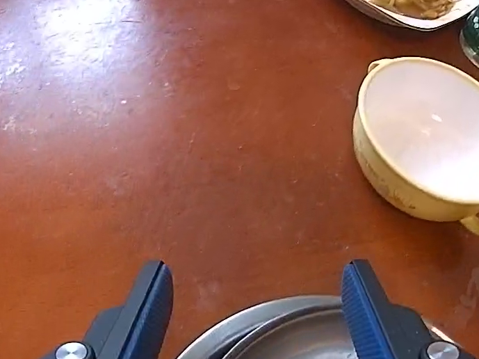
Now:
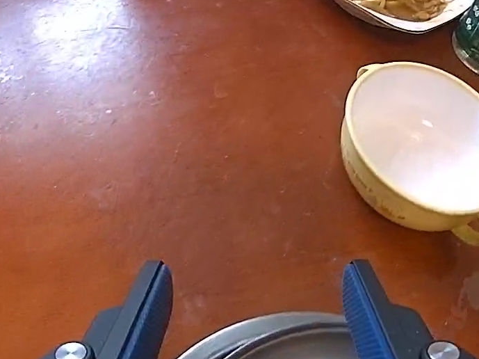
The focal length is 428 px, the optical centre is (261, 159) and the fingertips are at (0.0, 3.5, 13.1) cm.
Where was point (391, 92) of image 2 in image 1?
[401, 86]
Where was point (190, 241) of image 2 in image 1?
[204, 229]
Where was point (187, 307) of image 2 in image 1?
[201, 293]
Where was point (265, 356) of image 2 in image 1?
[281, 338]
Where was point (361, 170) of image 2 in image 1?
[373, 160]
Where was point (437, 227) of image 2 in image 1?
[447, 217]
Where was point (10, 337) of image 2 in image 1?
[23, 322]
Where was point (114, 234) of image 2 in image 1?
[129, 221]
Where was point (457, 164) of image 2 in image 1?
[465, 158]
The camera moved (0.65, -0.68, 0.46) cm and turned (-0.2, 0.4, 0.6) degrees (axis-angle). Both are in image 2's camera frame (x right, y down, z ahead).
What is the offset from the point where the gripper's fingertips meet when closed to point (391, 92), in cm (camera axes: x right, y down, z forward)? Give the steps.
In image 1: (401, 86)
Lens distortion: small
With the camera's turn undone = (401, 86) rotated by (0.2, -0.4, -0.6) degrees = (397, 83)
Shift in y = 83 - 92 = -9 px, too small to triangulate
Depth ≈ 26.7 cm
Right of the camera ≈ 8.4 cm
Down from the camera ≈ -4.4 cm
Offset = (right, down, depth) - fingertips = (8.4, -4.4, 26.7) - (0.0, 3.5, 13.1) = (8.4, -7.9, 13.6) cm
Between the fingers? no
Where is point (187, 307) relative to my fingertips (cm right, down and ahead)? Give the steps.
In image 1: (201, 293)
Lens distortion: too large to triangulate
Depth ≈ 21.2 cm
Right of the camera ≈ -3.9 cm
Down from the camera ≈ 7.7 cm
Offset = (right, down, depth) - fingertips = (-3.9, 7.7, 21.2) - (0.0, 3.5, 13.1) = (-3.9, 4.2, 8.1) cm
Between the fingers? no
